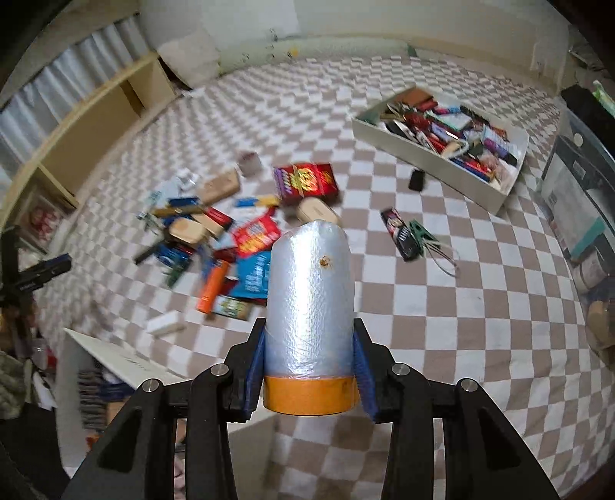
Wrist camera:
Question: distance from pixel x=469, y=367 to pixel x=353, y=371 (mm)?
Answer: Roughly 198 millimetres.

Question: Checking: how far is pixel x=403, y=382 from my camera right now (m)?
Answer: Roughly 0.069 metres.

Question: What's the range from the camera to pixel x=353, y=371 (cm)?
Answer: Roughly 9.7 centimetres.

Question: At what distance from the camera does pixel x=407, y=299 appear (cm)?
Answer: Roughly 25.6 centimetres.

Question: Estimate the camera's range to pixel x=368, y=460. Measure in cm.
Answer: Roughly 17.5 centimetres.

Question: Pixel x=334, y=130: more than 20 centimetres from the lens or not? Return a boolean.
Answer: True

